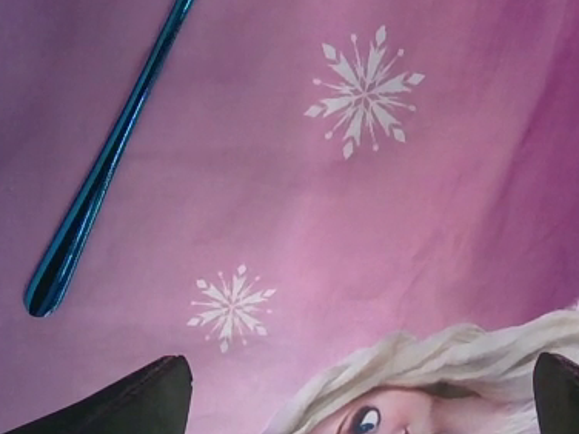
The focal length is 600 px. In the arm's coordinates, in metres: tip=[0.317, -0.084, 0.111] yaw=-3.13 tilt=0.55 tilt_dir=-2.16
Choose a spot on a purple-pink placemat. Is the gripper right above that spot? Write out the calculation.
Purple-pink placemat: pixel (471, 154)
Going straight down, the gripper lands at: (281, 250)
Error right in the image ≈ 0.076 m
Error up in the image ≈ 0.032 m
Image right, in the arm's axes = (cos(yaw), sin(yaw)) = (cos(-3.13), sin(-3.13)) = (-1.000, -0.012)
Image up, in the arm's axes = (-sin(yaw), cos(yaw)) = (0.012, -1.000)
Move = error right × image right + error up × image up = 0.076 × (-1.000, -0.012) + 0.032 × (0.012, -1.000) = (-0.076, -0.033) m
Target = tip + move = (0.317, -0.084) + (-0.076, -0.033) = (0.241, -0.117) m
Distance to move = √((-0.076)² + (-0.033)²) = 0.083 m
Lined up (within 0.02 m)? 0.083 ≥ 0.02, so no
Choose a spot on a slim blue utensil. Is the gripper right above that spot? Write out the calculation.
Slim blue utensil: pixel (117, 139)
Going straight down, the gripper lands at: (281, 250)
Error right in the image ≈ -0.052 m
Error up in the image ≈ 0.046 m
Image right, in the arm's axes = (cos(yaw), sin(yaw)) = (cos(-3.13), sin(-3.13)) = (-1.000, -0.012)
Image up, in the arm's axes = (-sin(yaw), cos(yaw)) = (0.012, -1.000)
Move = error right × image right + error up × image up = -0.052 × (-1.000, -0.012) + 0.046 × (0.012, -1.000) = (0.053, -0.045) m
Target = tip + move = (0.317, -0.084) + (0.053, -0.045) = (0.370, -0.129) m
Distance to move = √(0.053² + (-0.045)²) = 0.070 m
Lined up (within 0.02 m)? 0.070 ≥ 0.02, so no
